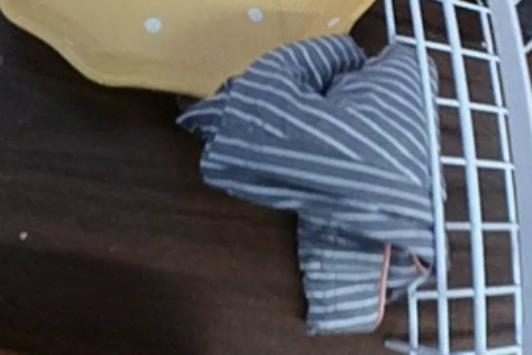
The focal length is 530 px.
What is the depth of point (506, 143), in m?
0.262
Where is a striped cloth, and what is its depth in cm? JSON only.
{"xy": [315, 133], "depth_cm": 17.4}
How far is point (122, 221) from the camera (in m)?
0.217
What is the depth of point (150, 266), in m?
0.216
